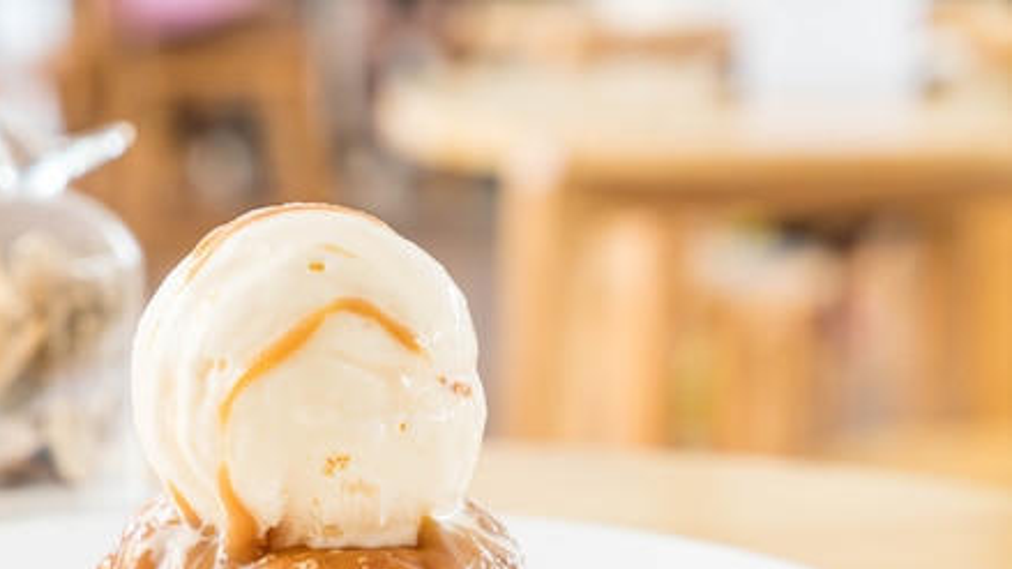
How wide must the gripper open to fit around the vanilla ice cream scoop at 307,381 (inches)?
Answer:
approx. 2.5 in
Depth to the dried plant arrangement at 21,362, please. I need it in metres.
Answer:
approx. 0.795 m
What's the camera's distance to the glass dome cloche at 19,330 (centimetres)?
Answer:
approx. 79.7 cm
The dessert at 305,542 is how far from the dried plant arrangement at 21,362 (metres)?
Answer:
approx. 0.230 m
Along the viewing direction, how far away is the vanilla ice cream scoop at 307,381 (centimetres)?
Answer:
approx. 57.2 cm
